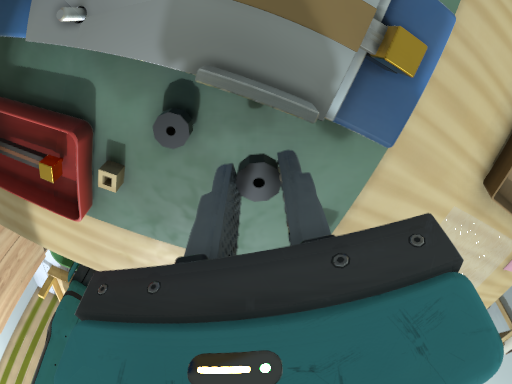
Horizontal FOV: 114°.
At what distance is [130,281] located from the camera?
0.224ft

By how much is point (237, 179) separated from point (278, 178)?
22mm

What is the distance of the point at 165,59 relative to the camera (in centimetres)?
8.7

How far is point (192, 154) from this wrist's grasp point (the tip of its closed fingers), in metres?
0.060

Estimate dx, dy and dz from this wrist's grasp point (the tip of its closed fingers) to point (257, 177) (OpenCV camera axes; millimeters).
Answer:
(-1, 4, -13)

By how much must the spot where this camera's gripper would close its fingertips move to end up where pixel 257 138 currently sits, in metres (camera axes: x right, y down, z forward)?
(-0.001, -0.025, 0.025)

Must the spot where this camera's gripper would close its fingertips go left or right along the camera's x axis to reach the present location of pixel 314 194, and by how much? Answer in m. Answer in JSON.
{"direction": "right", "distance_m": 0.022}

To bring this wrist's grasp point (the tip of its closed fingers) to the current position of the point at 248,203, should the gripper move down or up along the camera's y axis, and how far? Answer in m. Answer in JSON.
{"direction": "down", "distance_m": 0.022}

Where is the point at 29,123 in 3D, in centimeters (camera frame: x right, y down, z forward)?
(-20.0, -6.0, 15.8)

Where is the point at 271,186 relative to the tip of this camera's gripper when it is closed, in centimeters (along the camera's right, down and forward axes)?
(0.7, 0.9, -1.0)

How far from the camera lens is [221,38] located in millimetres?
83

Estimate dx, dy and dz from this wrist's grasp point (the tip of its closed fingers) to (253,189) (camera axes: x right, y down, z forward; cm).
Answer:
(-0.3, 1.1, -0.9)

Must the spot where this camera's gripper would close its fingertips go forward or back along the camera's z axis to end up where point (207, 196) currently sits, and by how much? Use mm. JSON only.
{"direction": "back", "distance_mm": 30}

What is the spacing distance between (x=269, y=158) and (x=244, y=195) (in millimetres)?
25

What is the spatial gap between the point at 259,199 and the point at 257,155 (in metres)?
0.025

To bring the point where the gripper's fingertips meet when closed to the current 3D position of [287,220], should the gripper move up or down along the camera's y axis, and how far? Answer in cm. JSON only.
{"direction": "down", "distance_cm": 2.3}

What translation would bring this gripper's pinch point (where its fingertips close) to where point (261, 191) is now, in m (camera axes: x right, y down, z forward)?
(0.001, 0.012, -0.008)

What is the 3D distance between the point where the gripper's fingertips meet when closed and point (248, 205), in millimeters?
63

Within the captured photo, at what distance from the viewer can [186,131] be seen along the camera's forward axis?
15.8 cm

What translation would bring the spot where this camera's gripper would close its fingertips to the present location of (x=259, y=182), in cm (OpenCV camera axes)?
(0.0, 0.7, -0.4)
